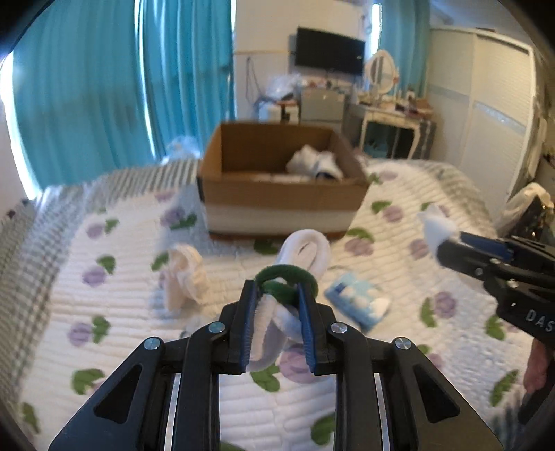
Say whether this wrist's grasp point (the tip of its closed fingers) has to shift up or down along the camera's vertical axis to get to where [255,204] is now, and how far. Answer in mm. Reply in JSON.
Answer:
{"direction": "up", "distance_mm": 69}

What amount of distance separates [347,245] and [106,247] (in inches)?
15.62

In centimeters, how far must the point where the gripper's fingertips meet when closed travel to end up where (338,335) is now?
6.2

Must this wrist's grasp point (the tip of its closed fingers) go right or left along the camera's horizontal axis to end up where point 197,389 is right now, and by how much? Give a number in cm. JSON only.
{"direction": "left", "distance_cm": 2.3}

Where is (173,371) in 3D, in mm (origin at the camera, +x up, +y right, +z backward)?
(-52, -39, -62)

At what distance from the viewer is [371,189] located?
1.355 ft

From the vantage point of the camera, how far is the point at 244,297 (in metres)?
0.100

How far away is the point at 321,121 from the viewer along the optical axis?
64.60 inches

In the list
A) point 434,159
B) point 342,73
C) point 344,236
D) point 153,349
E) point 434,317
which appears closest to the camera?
point 153,349

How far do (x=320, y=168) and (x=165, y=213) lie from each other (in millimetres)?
270

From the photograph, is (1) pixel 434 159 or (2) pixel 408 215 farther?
(1) pixel 434 159

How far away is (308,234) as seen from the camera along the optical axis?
5.91 inches

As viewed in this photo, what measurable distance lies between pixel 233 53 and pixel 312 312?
7.199ft

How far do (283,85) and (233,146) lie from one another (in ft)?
5.129

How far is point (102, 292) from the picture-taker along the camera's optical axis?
21.7 centimetres

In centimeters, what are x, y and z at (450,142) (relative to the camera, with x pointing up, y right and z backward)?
(99.0, 189.8, -159.6)

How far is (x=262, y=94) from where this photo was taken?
172.9 cm

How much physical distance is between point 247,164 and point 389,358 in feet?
1.335

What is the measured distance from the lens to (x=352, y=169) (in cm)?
30.4

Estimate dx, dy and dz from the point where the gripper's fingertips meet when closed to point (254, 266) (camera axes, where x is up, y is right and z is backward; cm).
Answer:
(-0.9, -2.8, -15.1)

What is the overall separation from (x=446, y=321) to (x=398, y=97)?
2.511m

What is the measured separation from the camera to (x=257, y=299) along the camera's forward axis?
0.113 metres

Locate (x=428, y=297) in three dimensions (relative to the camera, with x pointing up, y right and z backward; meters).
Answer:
(-0.093, 0.223, -0.246)

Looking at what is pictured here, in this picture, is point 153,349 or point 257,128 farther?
point 257,128

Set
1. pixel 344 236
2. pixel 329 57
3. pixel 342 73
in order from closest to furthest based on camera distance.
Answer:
pixel 344 236 < pixel 329 57 < pixel 342 73

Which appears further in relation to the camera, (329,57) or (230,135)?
(329,57)

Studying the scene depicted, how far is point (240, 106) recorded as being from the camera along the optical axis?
1786 millimetres
